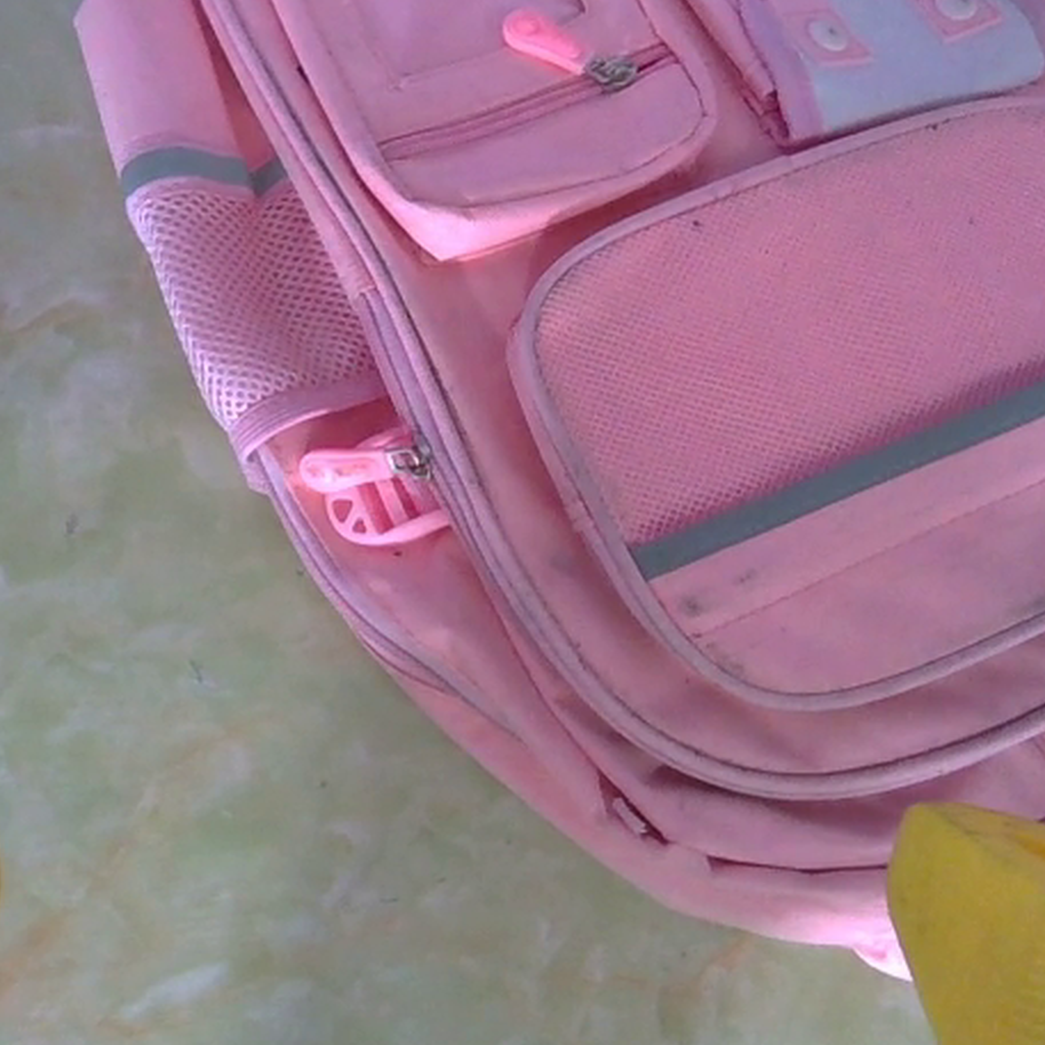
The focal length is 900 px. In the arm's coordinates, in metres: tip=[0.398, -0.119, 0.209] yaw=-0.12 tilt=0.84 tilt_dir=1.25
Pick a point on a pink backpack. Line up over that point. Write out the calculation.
Pink backpack: at (671, 328)
Spot straight below the gripper: (304, 789)
Offset right in the image ≈ 0.084 m
Offset up in the image ≈ 0.119 m
Image right, in the arm's axes = (cos(yaw), sin(yaw)) = (cos(-0.12), sin(-0.12)) = (0.993, -0.120)
Image up, in the arm's axes = (-sin(yaw), cos(yaw)) = (0.120, 0.993)
Move = offset right * image right + offset up * image up = 0.084 * (0.993, -0.120) + 0.119 * (0.120, 0.993) = (0.098, 0.108) m
New position = tip + move = (0.398, -0.119) + (0.098, 0.108) = (0.496, -0.011) m
Length of the move = sqrt(0.098^2 + 0.108^2) = 0.146 m
Lined up to begin with (within 0.02 m)? 0.146 >= 0.02, so no
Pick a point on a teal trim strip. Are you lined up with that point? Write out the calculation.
Teal trim strip: at (920, 451)
Spot straight below the gripper: (304, 789)
Offset right in the image ≈ 0.148 m
Offset up in the image ≈ 0.087 m
Image right, in the arm's axes = (cos(yaw), sin(yaw)) = (cos(-0.12), sin(-0.12)) = (0.993, -0.120)
Image up, in the arm's axes = (-sin(yaw), cos(yaw)) = (0.120, 0.993)
Move = offset right * image right + offset up * image up = 0.148 * (0.993, -0.120) + 0.087 * (0.120, 0.993) = (0.157, 0.069) m
New position = tip + move = (0.398, -0.119) + (0.157, 0.069) = (0.555, -0.050) m
Length of the move = sqrt(0.157^2 + 0.069^2) = 0.171 m
Lined up (within 0.02 m)? 0.171 >= 0.02, so no
